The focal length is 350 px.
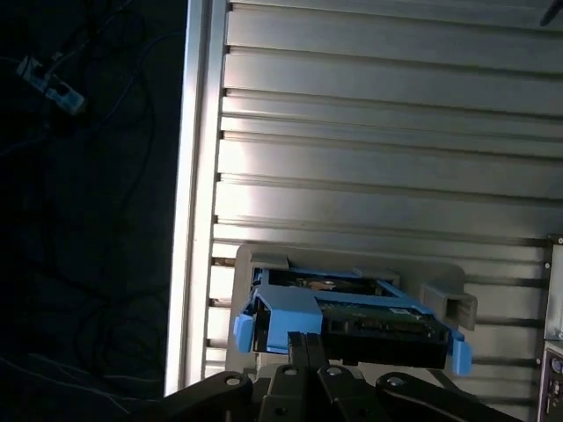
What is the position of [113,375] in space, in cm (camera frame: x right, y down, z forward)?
(-57.3, 54.4, 117.0)

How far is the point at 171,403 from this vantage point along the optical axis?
9.3 cm

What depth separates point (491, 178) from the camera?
0.333 m

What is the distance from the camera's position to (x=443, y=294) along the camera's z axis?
29.3cm

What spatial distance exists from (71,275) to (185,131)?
1.050m

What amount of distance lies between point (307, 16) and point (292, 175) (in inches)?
5.89

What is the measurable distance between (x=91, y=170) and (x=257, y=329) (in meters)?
1.143

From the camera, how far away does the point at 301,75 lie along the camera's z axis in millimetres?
326

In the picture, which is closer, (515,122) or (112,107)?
(515,122)

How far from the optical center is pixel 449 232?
33.4 centimetres

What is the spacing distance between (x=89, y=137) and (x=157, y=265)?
47.1cm

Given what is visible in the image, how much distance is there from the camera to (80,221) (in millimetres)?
1129

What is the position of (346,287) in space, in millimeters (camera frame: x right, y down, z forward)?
(50, 55, 268)

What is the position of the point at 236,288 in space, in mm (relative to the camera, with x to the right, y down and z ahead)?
(-43, 69, 327)

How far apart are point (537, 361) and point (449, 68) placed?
297mm

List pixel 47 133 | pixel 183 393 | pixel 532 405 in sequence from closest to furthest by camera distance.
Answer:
pixel 183 393, pixel 532 405, pixel 47 133

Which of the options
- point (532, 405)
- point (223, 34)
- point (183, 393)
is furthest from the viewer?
point (532, 405)

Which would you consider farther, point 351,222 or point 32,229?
point 32,229

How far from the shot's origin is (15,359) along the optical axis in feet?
3.792

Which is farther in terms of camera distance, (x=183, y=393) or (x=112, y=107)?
(x=112, y=107)

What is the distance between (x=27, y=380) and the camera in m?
1.163

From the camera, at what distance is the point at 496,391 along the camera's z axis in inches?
13.41

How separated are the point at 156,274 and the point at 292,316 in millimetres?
1072
